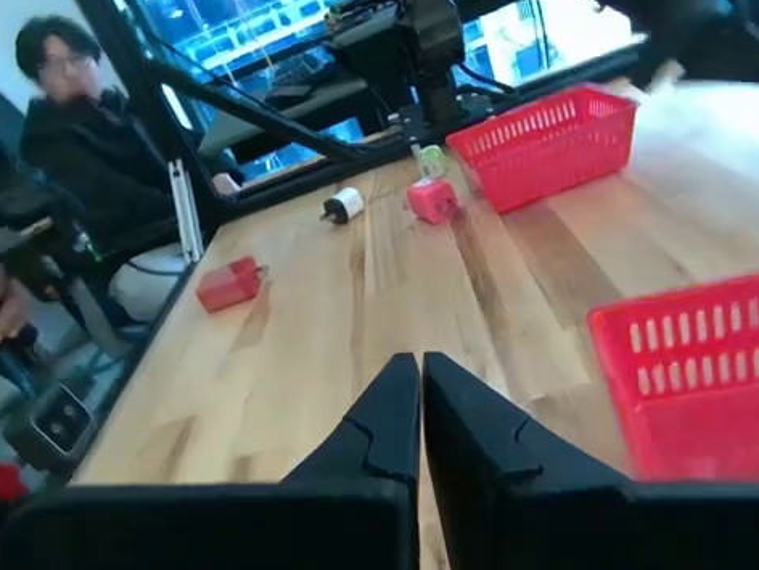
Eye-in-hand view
For alignment with the red plug adapter at [230, 284], is a rightward move of the end effector required?
A: Yes
B: No
Answer:
B
For alignment with the red block at [430, 194], is a rightward move of the end effector required?
A: Yes
B: No
Answer:
A
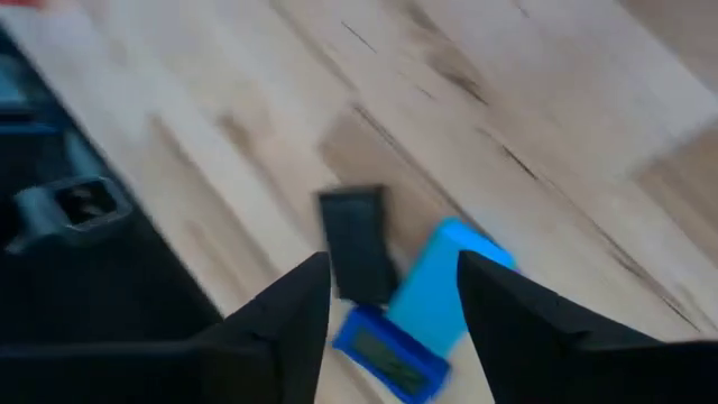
For alignment with the light blue block at [424, 312], is a rightward move of the end effector required?
A: No
B: Yes
Answer:
B
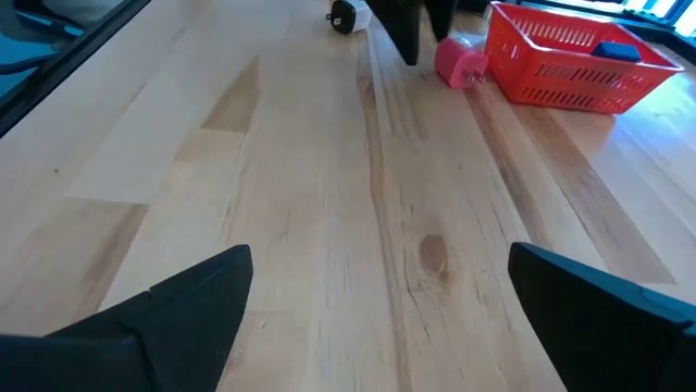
For alignment with the pink charger block at [460, 60], is a rightward move of the end effector required?
A: No
B: Yes
Answer:
B
